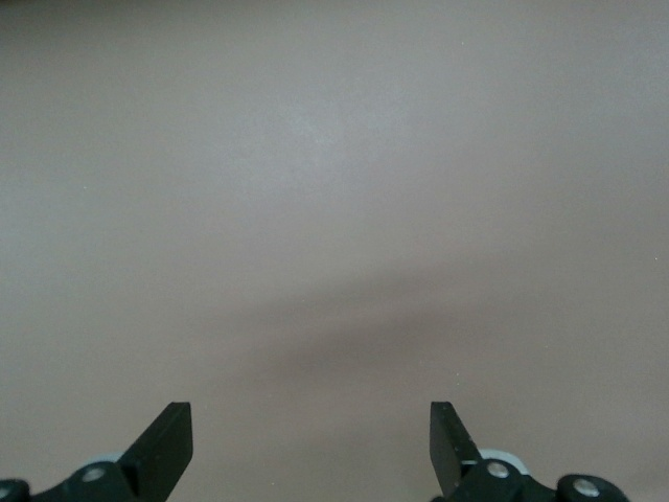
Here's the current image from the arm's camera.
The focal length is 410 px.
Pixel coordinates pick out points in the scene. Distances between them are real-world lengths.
From the point at (607, 272), how far is the point at (527, 403)? Round it. Write numbers in words. Answer: twenty-three centimetres
From the point at (323, 23), how far is the point at (106, 448)? Round it. Write numbers in words. Answer: seventy-two centimetres
From the point at (42, 276), how far is the point at (393, 366)? Round it. Write numbers in words. Answer: fifty-four centimetres
